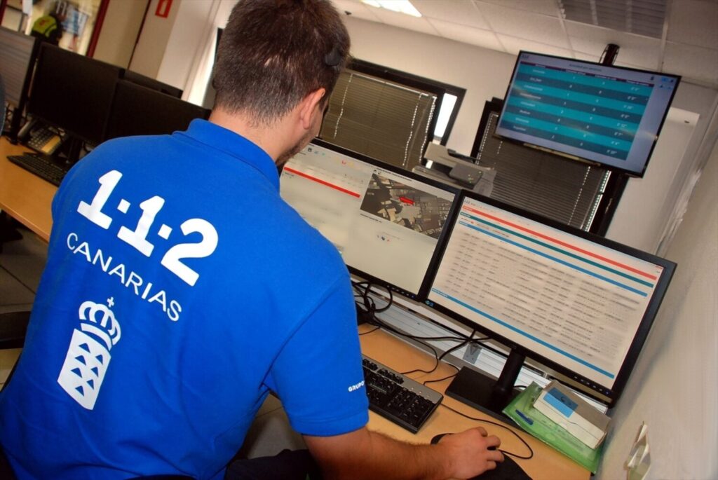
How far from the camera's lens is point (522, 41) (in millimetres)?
4691

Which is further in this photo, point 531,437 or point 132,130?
point 132,130

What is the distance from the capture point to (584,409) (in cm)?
123

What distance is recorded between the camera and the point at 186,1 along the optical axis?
16.0 ft

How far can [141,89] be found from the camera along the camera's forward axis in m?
1.93

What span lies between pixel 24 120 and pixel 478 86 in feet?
14.0

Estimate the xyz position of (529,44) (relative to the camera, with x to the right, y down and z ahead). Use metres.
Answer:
(1.58, -1.81, 4.71)

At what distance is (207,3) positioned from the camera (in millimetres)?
5125

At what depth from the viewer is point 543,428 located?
118 centimetres

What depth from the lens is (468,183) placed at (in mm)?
2104

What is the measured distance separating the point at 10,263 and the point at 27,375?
192 cm

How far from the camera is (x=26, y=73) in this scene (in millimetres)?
2320

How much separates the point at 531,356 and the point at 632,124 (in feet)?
6.84

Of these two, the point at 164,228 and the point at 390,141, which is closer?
the point at 164,228

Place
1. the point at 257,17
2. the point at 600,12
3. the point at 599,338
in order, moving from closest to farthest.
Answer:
the point at 257,17, the point at 599,338, the point at 600,12

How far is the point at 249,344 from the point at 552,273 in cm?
82

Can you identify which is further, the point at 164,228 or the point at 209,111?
the point at 209,111

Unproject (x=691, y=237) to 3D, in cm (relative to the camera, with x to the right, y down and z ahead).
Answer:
(94, -1, 144)

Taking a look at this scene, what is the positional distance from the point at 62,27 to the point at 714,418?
644cm

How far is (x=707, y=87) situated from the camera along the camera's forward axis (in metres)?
4.38

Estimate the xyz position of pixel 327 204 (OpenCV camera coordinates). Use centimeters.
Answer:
(-10, -11, 157)

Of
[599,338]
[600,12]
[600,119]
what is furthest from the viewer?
[600,12]

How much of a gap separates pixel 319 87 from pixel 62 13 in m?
5.85
